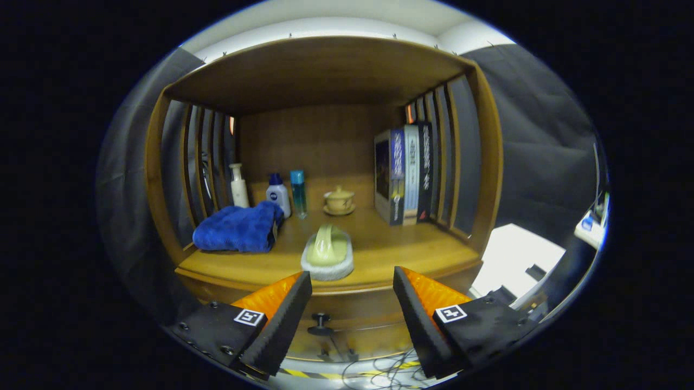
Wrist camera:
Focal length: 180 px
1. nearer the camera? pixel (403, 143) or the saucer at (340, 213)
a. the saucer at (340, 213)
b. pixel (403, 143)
b. pixel (403, 143)
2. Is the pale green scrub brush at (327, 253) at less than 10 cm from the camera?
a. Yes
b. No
b. No
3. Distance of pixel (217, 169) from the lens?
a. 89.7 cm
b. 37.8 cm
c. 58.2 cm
b. 37.8 cm
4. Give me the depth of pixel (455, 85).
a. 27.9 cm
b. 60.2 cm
a. 27.9 cm
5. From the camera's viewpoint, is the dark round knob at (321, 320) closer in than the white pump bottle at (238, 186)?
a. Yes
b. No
a. Yes
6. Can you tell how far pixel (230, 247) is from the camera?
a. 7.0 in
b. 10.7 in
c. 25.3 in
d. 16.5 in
b. 10.7 in
